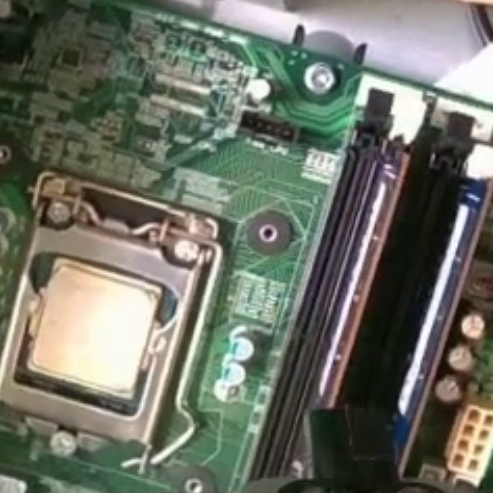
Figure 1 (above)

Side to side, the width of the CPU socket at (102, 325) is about 2 inches.
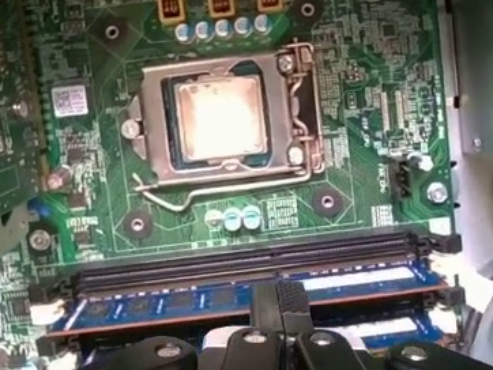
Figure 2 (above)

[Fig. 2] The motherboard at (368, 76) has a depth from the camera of 8 inches.
